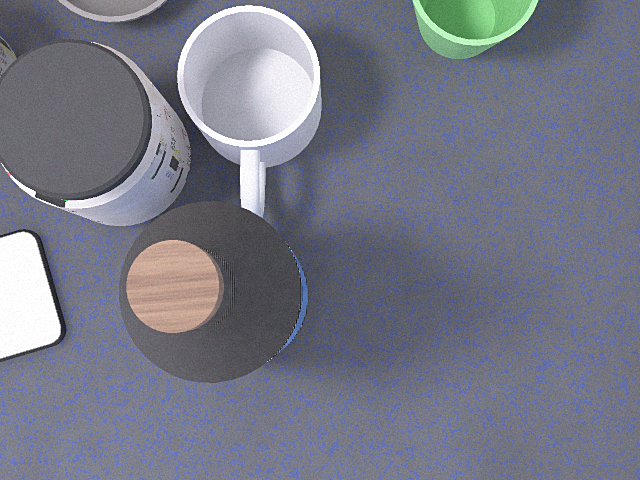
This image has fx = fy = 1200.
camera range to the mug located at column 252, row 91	69.0 centimeters.
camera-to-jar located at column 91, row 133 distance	54.8 centimeters.
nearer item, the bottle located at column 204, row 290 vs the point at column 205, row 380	The bottle located at column 204, row 290.
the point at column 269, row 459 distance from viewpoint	68.2 centimeters.
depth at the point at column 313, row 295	68.7 centimeters.
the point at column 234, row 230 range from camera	47.8 centimeters.
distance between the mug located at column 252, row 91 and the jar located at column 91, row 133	16.1 centimeters.
